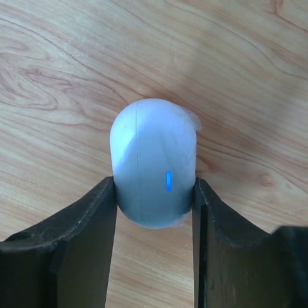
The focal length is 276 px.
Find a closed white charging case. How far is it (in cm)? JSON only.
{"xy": [154, 161], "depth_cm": 12.4}
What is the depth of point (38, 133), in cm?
14.9
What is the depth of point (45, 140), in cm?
15.1
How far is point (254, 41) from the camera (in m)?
0.117
